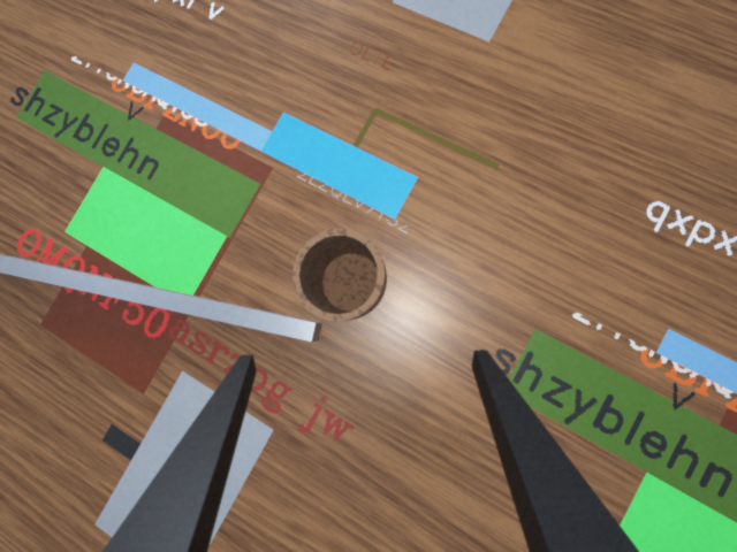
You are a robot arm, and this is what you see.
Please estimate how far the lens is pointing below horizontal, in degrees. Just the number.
80
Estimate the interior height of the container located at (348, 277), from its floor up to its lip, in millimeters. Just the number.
38
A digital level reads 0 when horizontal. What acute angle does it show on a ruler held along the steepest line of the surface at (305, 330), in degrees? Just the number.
0
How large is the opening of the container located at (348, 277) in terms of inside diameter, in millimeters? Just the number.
39
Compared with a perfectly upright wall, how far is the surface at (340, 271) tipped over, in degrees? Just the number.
90
